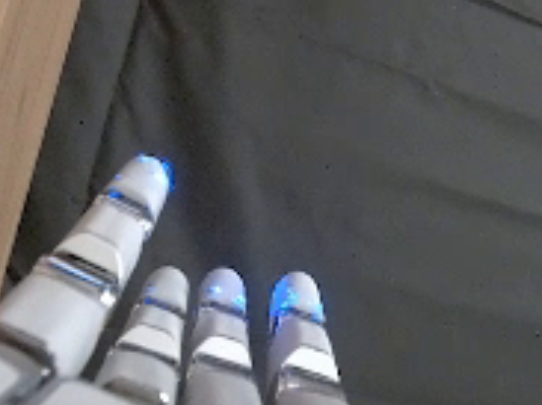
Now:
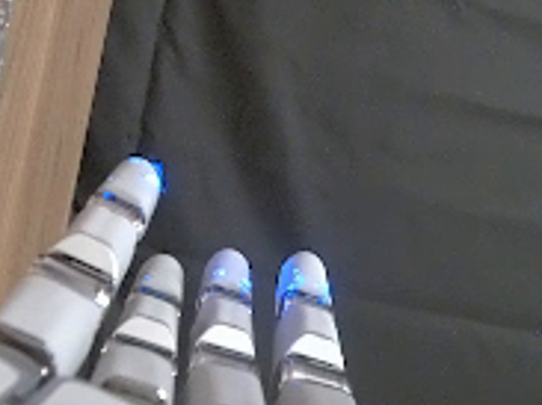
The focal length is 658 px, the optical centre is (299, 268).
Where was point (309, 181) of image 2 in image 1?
[267, 258]
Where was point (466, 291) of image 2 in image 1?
[428, 381]
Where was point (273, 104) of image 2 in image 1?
[233, 176]
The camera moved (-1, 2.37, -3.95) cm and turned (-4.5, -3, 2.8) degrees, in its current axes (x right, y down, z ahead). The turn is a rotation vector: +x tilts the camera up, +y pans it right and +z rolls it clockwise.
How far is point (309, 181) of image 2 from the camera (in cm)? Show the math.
Match in image 1: (267, 258)
Lens distortion: small, but non-square pixels can throw off triangulation
Depth ≈ 65.6 cm
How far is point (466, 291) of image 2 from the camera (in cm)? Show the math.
Match in image 1: (428, 381)
Lens distortion: small, but non-square pixels can throw off triangulation
Depth ≈ 69.2 cm
